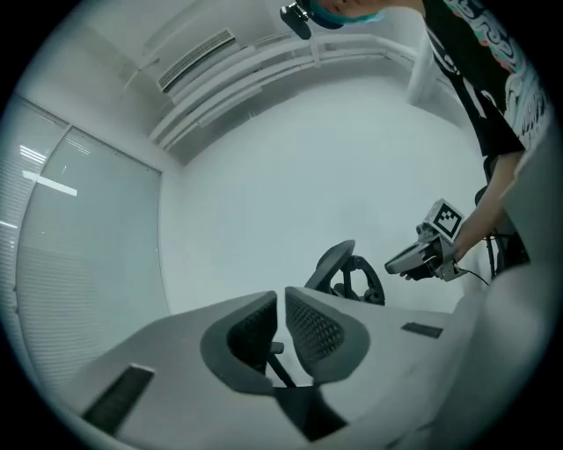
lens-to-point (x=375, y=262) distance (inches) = 26.2
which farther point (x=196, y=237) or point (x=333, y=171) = point (x=196, y=237)
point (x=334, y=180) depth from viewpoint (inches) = 32.5
